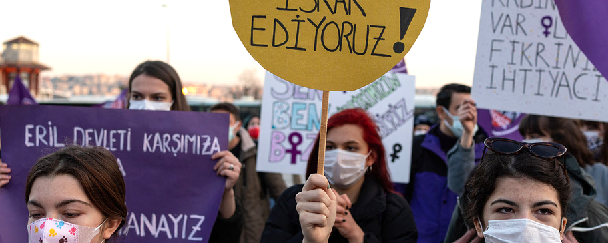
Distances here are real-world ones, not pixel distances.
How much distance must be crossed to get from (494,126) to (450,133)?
3.12m

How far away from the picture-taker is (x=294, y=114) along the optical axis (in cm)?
465

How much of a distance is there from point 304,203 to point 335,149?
3.46 ft

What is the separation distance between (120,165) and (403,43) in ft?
5.85

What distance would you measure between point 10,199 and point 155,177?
74cm

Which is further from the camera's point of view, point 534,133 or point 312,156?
point 534,133

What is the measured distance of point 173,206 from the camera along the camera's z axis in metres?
2.71

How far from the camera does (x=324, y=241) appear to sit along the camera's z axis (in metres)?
1.79

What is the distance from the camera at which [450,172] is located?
3.30 m

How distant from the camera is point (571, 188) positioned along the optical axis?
7.14 ft

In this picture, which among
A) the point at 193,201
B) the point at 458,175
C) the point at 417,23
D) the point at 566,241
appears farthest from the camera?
the point at 458,175

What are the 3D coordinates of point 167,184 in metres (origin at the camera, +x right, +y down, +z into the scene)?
(-0.77, 0.35, 2.74)

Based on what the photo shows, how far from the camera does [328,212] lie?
1.74 m

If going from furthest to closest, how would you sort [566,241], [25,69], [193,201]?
[25,69] > [193,201] > [566,241]

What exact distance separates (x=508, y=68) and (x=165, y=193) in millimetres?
2343

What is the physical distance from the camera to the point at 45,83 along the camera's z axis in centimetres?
6070

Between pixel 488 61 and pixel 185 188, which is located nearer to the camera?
pixel 185 188

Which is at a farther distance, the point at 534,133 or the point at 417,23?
the point at 534,133

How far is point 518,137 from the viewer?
21.2ft

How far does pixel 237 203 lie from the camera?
2.91 metres

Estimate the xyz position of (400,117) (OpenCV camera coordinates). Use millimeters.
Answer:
(908, -35, 4587)

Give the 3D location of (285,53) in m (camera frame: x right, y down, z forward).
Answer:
(-0.07, -0.25, 1.80)

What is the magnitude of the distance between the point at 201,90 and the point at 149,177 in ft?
154
